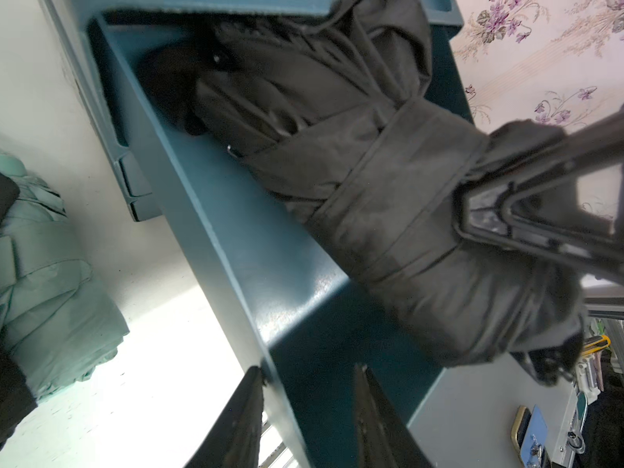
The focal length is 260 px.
Input: From where this photo was taken, how far away is the spot at (91,428)? In metres, please. Leave out the unit.
Output: 0.214
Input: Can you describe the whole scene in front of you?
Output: A bundle of dark, folded fabric is over a dark blue-teal open container or drawer, with a black gripper-like part against it on the right. To the left, a muted green bundle of fabric lies on a white surface. Floral wallpaper shows at the upper right, and some small items are at the lower right.
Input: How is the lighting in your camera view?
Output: It is uneven, with the white surface at the lower left very bright and washed out.
Input: Give me the depth of the spot at (341,174). In metres, please. Leave out the unit.
Output: 0.086
Input: What is the direct line distance between the mint-green umbrella @ (46,263) and the spot at (559,105)? In metres, please. Leave out the unit.
Output: 0.811
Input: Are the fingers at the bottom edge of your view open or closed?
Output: They are open, with a clear gap between them.
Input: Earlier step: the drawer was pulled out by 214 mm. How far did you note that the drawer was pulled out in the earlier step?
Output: It was pulled out by 214 mm.
Input: Guess how far the spot at (141,431) is from the lens. In metres, please. Leave out the unit.
Output: 0.229
